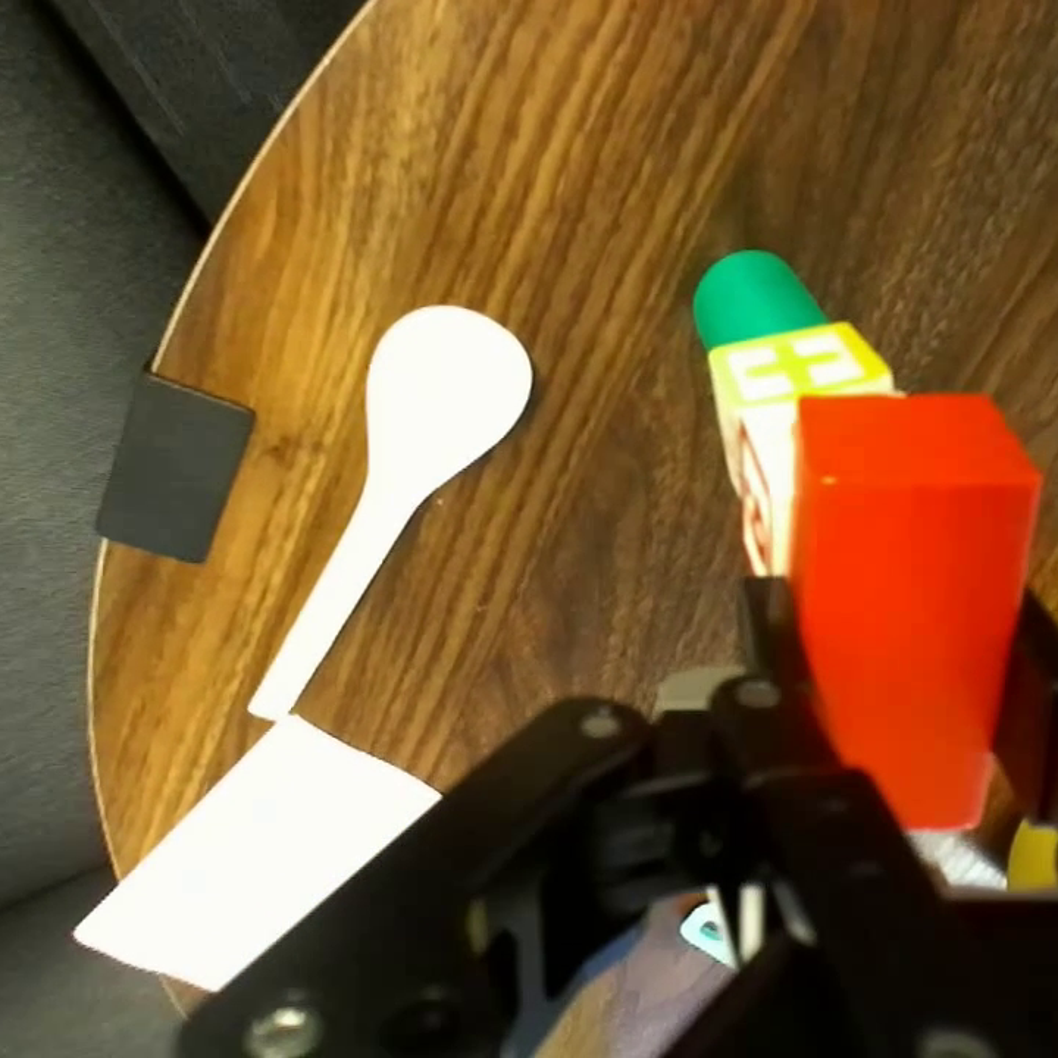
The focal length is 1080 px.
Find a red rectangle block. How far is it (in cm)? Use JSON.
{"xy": [920, 479], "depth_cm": 13.8}
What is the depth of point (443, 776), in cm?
34.7
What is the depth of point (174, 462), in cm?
27.4
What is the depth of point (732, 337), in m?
0.24
